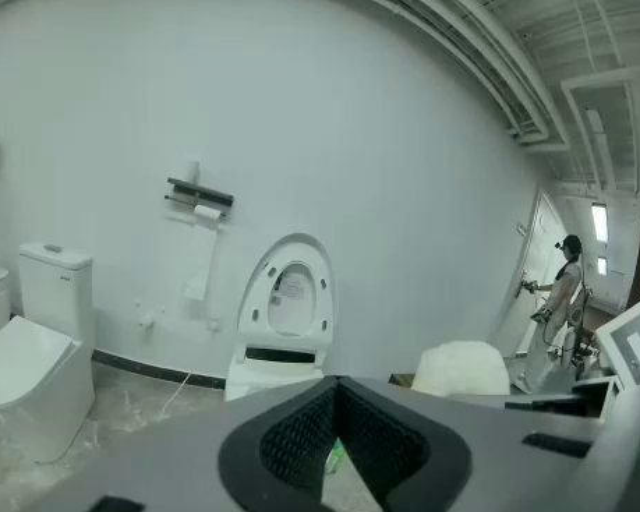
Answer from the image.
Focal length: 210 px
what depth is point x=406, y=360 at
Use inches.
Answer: approximately 56.5 inches
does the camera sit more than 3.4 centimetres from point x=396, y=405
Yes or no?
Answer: yes
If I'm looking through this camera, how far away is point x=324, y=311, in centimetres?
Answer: approximately 94.3 centimetres
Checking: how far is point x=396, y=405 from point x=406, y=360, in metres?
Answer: approximately 1.686 metres
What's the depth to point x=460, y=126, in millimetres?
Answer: approximately 1248 millimetres
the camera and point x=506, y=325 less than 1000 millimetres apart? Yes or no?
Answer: no
